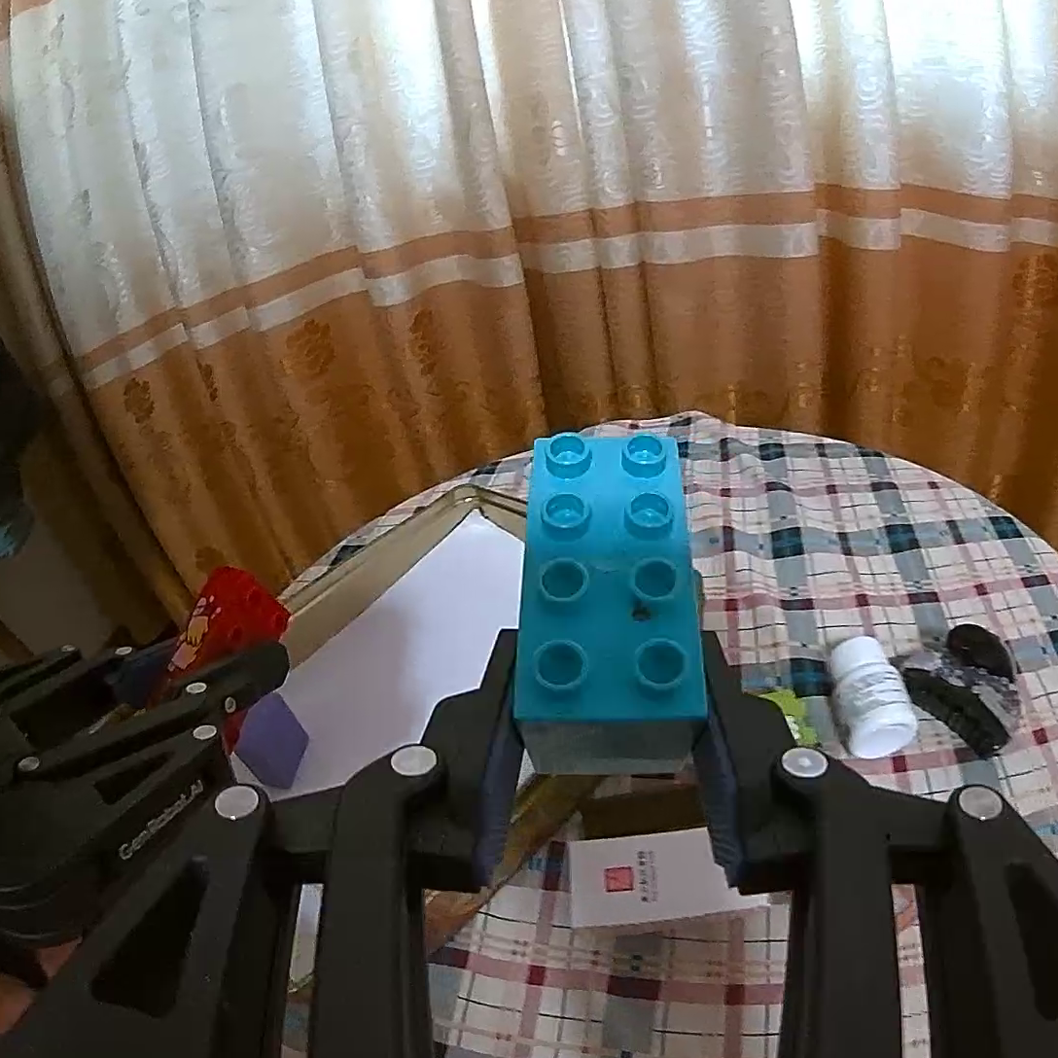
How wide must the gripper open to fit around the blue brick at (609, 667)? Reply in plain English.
The width across the blue brick at (609, 667) works out to 30 mm.
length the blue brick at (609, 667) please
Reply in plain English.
Along its longest axis, the blue brick at (609, 667) measures 67 mm.
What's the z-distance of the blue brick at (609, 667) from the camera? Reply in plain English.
Measured from the camera, the blue brick at (609, 667) is 95 mm away.
